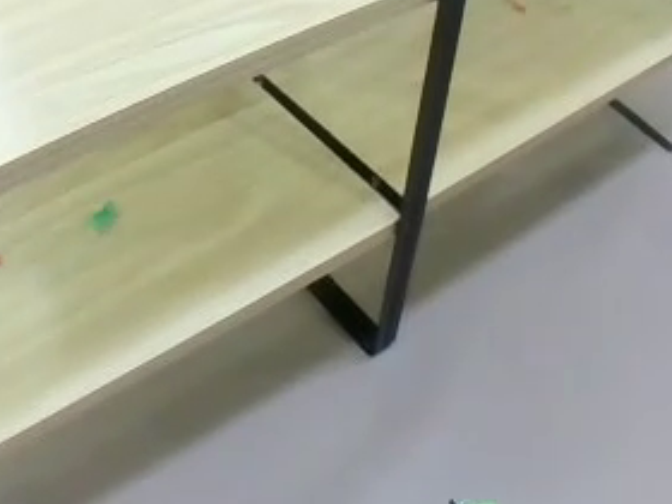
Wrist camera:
Operator: i need the depth for the point at (426, 30)
In centimetres, please. Return JSON.
Robot: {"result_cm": 68.2}
Operator: i need the depth for the point at (114, 130)
In centimetres, please. Return JSON.
Robot: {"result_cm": 33.8}
Operator: i need the depth for the point at (625, 402)
In centimetres, please. Return JSON.
Robot: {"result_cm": 66.7}
Operator: i need the depth for the point at (130, 322)
In centimetres, please. Return JSON.
Robot: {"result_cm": 48.3}
Operator: i need the depth for the point at (205, 80)
In centimetres, please. Return JSON.
Robot: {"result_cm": 35.4}
